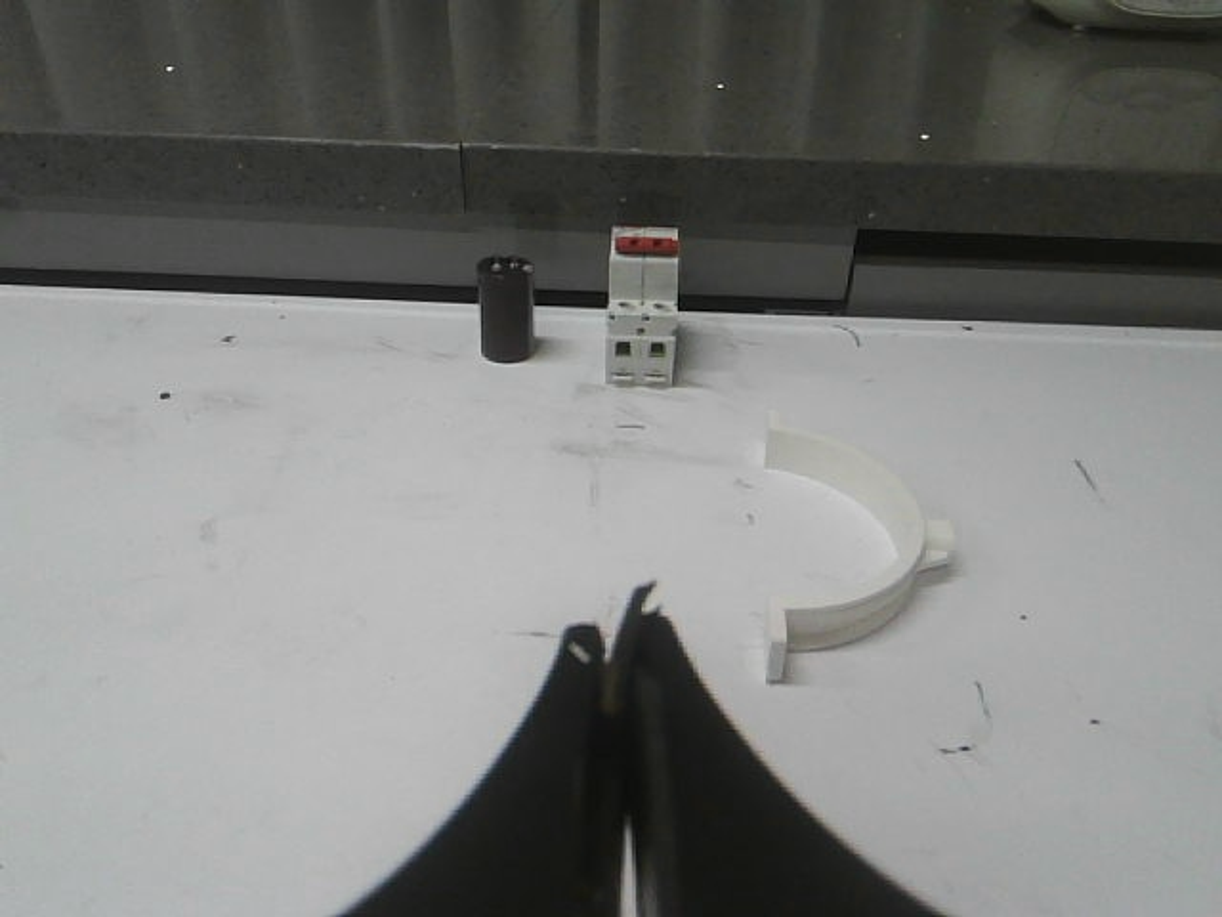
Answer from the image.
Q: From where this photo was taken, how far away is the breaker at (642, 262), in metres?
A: The camera is separated from the breaker at (642, 262) by 0.473 metres.
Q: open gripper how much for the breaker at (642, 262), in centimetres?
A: The breaker at (642, 262) measures 3.5 centimetres across.
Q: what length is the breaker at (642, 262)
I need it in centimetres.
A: The longest measurement of the breaker at (642, 262) is around 7.9 centimetres.
